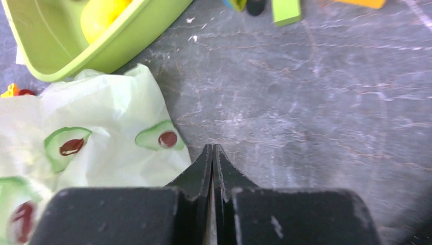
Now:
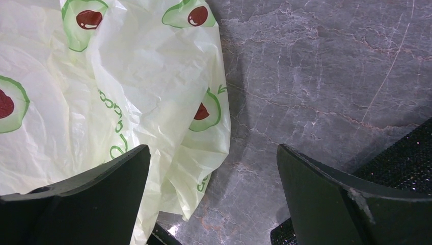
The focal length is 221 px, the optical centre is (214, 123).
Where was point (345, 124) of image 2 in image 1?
hidden
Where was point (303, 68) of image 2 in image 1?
[296, 169]
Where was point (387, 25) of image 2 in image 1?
[365, 133]
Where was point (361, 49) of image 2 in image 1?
[346, 153]
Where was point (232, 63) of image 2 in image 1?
[229, 160]
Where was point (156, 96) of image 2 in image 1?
hidden
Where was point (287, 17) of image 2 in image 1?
[275, 121]
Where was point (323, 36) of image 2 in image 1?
[310, 140]
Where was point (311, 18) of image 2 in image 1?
[297, 123]
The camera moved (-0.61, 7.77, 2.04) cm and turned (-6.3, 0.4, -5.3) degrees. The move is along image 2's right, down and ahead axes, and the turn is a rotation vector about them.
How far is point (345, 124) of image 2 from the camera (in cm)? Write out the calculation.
In image 1: hidden, so can't triangulate
Depth by eye ≈ 18.8 cm
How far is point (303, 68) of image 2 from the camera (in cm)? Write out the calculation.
In image 1: (296, 169)
Lens distortion: small
Corrected for the turn = (296, 169) rotated by (6.3, -0.4, 5.3) degrees = (289, 151)
Disparity in y = 151 - 68 = 83 px
Pixels from centre = 151 - 123 = 28 px
Depth = (focal length · move down - pixels from centre · move ahead) / disparity = (221 · 7.77 - 28 · 2.04) / 83 = (1717.17 - 57.12) / 83 = 1660.05 / 83 = 20.0 cm
